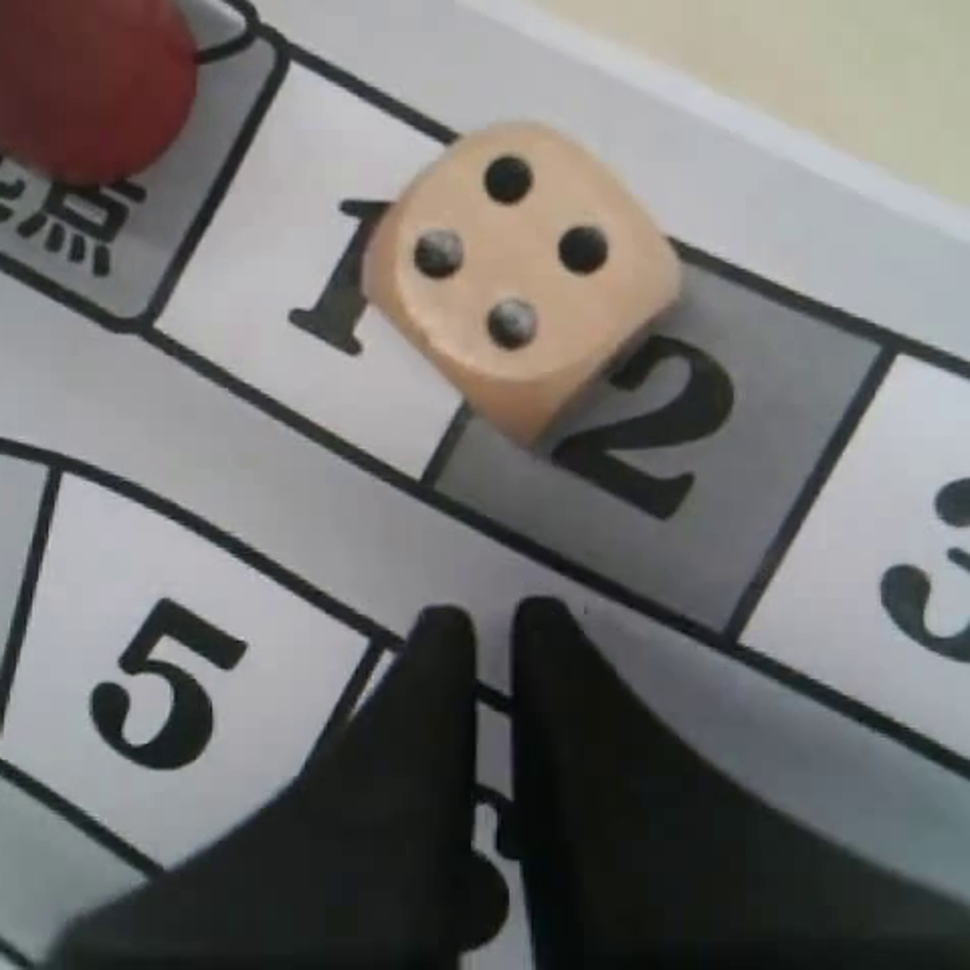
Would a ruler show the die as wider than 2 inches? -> nope
